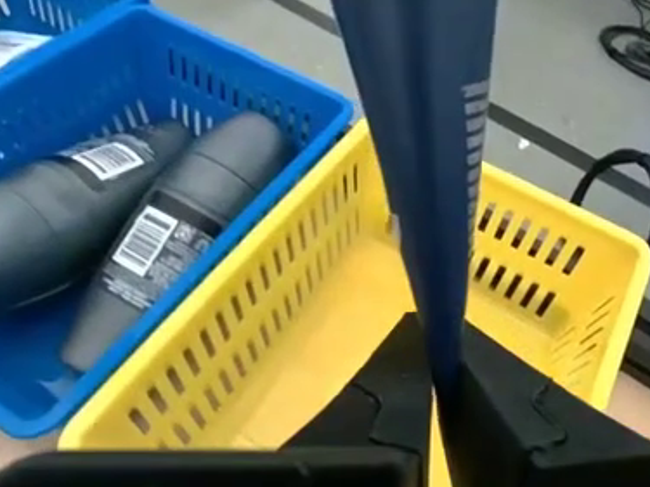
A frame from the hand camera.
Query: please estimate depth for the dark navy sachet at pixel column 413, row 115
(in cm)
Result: 6.6
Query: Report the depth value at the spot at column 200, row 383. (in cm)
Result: 17.8
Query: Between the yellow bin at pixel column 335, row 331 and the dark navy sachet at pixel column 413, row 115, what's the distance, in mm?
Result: 161
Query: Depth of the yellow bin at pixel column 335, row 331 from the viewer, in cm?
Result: 21.9
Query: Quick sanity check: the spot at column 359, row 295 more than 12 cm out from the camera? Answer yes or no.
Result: yes
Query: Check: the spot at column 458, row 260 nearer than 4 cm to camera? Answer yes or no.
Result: no
